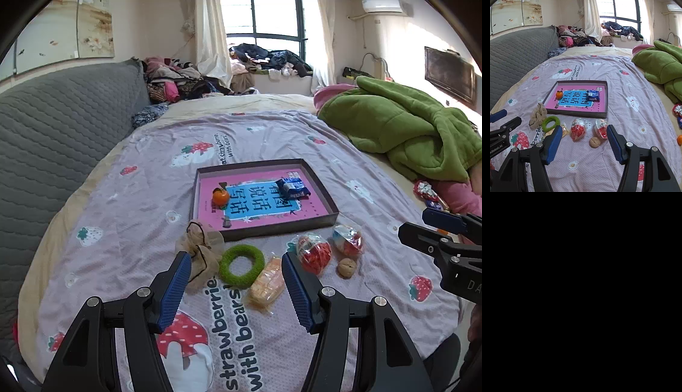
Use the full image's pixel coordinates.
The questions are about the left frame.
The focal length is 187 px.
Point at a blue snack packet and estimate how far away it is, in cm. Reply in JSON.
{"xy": [293, 188], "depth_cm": 40.7}
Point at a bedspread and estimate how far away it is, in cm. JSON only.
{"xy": [150, 241], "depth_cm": 34.4}
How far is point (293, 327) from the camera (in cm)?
21.0
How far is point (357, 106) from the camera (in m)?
0.589
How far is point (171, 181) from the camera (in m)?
0.498
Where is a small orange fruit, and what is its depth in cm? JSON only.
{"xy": [220, 197], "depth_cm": 40.7}
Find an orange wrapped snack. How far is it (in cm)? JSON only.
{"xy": [267, 283], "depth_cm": 24.6}
